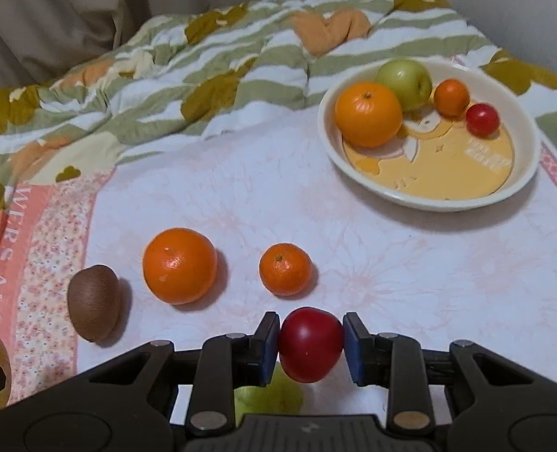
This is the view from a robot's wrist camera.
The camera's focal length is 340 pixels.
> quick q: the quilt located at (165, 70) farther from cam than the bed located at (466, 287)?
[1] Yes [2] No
[1] Yes
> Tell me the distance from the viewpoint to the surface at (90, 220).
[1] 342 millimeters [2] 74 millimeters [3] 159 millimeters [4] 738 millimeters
[1] 342 millimeters
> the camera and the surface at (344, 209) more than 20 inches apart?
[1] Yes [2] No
[2] No
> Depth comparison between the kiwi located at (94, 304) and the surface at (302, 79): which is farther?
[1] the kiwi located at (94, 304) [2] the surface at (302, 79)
[2] the surface at (302, 79)
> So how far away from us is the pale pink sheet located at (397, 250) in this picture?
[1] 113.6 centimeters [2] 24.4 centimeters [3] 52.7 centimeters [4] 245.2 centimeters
[2] 24.4 centimeters
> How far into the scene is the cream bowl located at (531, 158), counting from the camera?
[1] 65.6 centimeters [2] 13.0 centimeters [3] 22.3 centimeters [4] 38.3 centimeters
[3] 22.3 centimeters
